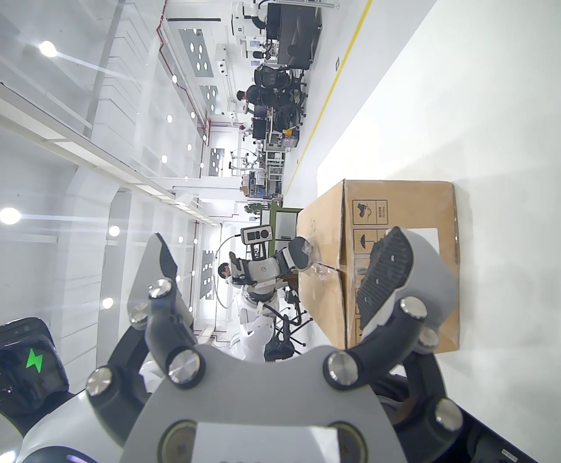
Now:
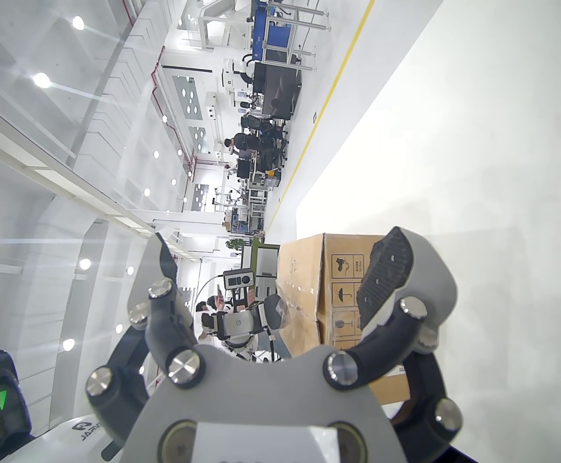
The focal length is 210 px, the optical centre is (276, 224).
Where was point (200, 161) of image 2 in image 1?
[214, 123]
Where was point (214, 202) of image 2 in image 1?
[231, 167]
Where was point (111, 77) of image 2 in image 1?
[116, 38]
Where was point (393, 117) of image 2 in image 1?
[447, 44]
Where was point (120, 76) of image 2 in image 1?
[125, 36]
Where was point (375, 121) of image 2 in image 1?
[421, 52]
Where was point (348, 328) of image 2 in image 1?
hidden
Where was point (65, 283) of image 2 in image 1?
[99, 249]
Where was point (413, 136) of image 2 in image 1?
[475, 66]
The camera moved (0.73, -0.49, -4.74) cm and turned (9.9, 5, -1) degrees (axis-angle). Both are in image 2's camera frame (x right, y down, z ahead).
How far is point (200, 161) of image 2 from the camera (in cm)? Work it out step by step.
Match in image 1: (214, 123)
Lens distortion: small
With the camera's turn undone = (214, 123) rotated by (-9.9, -5, 1) degrees = (200, 161)
Parallax in x = 200 − 200 = 0 px, too small to triangulate
Estimated depth ≈ 704.4 cm
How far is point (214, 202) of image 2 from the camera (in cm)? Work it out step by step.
Match in image 1: (231, 167)
Lens distortion: small
With the camera's turn undone = (231, 167) rotated by (-9.9, -5, 1) degrees = (214, 203)
Parallax in y = 203 − 202 = 1 px, too small to triangulate
Estimated depth ≈ 662.1 cm
